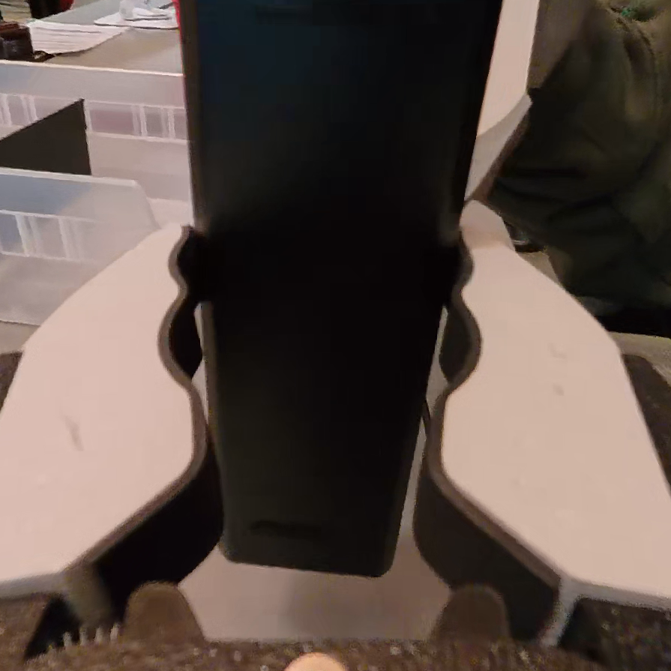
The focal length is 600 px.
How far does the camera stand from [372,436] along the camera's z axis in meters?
0.137

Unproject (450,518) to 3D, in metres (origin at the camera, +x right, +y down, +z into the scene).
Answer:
(0.013, 0.021, 0.073)

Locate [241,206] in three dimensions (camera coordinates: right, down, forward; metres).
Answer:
(-0.017, -0.024, 0.108)

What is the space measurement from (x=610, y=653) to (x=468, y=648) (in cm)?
1.5

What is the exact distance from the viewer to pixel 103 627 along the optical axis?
68mm

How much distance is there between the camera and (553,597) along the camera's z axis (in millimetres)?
65

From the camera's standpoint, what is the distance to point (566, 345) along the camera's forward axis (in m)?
0.093

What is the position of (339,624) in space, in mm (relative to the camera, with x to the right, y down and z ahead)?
(1, 99, 221)

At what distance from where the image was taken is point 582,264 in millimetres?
357

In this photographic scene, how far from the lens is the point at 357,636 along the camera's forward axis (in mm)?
219

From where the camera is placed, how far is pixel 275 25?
0.287ft

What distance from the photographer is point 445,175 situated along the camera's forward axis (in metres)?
0.102

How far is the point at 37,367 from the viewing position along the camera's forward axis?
0.087 m
